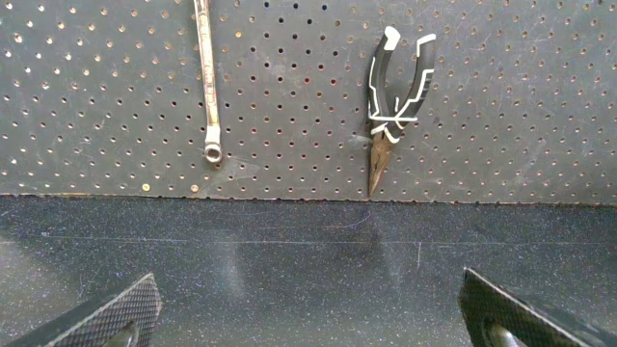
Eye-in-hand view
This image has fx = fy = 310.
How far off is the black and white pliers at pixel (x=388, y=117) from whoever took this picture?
about 281 mm

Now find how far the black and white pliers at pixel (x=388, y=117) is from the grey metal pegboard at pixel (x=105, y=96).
about 269 mm

